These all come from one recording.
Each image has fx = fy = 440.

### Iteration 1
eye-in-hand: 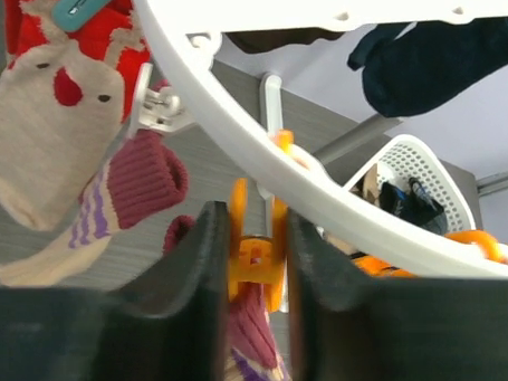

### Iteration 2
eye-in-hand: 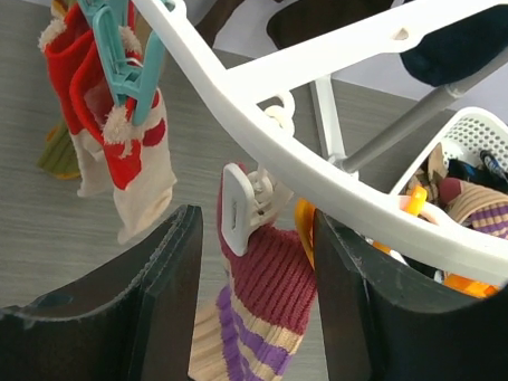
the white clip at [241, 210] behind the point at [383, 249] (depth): 3.8 cm.
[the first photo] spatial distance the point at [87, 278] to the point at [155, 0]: 42.2 cm.
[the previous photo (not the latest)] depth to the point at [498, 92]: 70.5 cm.
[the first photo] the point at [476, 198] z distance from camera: 96.3 cm.
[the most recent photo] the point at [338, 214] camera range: 12.1 cm.
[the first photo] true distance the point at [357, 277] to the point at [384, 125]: 42.4 cm.
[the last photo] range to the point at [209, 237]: 56.7 cm.
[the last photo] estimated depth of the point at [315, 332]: 57.2 cm.
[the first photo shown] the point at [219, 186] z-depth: 62.3 cm.
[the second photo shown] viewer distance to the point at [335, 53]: 15.2 cm.
